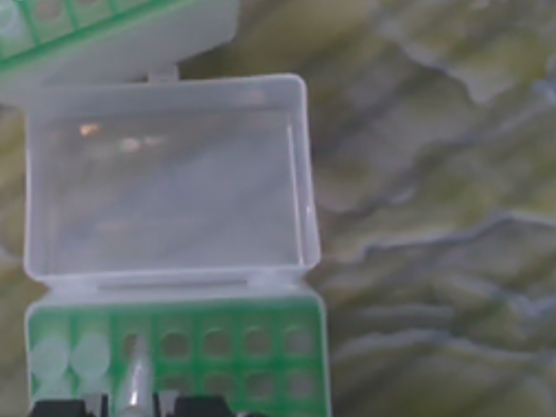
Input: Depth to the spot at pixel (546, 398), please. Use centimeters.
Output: Looks like 57.0cm.
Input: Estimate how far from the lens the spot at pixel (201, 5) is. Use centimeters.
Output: It's about 40.8cm away.
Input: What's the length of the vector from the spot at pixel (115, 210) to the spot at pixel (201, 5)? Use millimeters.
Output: My estimate is 164mm.
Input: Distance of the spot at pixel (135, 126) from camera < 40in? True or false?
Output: true
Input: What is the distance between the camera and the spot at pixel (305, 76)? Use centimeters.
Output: About 53.9cm from the camera.
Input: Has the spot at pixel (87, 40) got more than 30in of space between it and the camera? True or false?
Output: false
